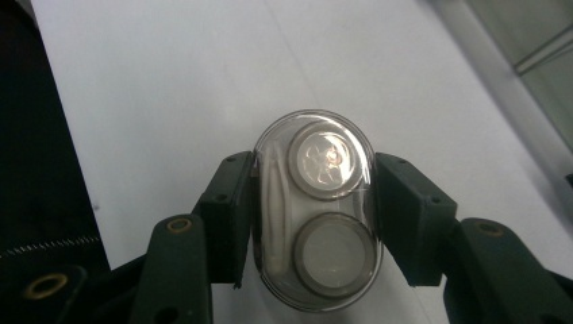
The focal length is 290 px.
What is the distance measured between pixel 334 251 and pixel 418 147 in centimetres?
6.8

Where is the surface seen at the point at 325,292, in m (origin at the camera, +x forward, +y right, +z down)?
(0.080, 0.011, 0.036)

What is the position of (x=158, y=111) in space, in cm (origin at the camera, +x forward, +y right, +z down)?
(13.4, -5.8, -2.3)

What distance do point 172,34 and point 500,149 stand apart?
0.157 m

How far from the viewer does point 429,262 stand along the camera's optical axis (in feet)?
0.233

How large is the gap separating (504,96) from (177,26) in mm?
153

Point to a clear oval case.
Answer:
(315,216)

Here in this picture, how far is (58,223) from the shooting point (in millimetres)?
132

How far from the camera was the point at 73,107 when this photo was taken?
0.136 m

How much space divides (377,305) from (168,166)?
10.4 cm

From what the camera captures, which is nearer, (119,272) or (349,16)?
(119,272)

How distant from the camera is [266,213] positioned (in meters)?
0.083

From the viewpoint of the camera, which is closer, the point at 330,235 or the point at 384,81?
the point at 330,235

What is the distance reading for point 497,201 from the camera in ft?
0.389

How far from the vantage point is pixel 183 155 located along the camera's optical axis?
0.425ft

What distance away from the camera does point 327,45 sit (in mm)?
136

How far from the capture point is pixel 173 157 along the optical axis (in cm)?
13.0
